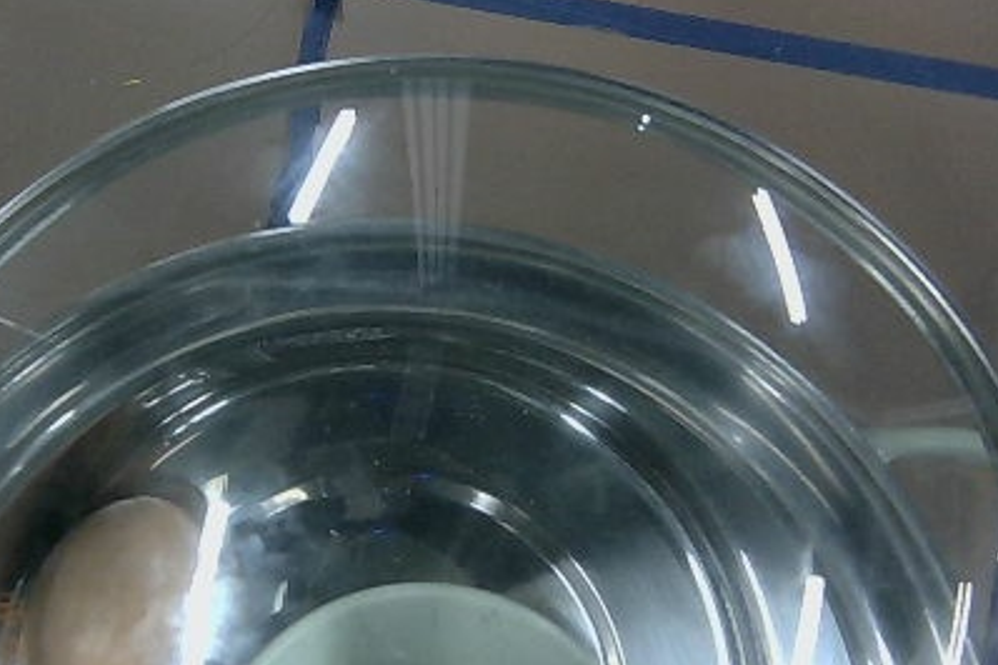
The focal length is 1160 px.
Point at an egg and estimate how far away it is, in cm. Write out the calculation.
Location: (106, 601)
Edges: (31, 594), (181, 622)
Apparent span = √((181 - 31)² + (622 - 594)²) = 153 px
Physical span ≈ 3.0 cm
Distance = focal length × physical span / apparent span = 1160 × 3.0 / 153 = 22.7 cm
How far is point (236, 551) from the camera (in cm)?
23.9
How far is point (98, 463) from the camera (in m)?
0.227
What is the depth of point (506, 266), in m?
0.217
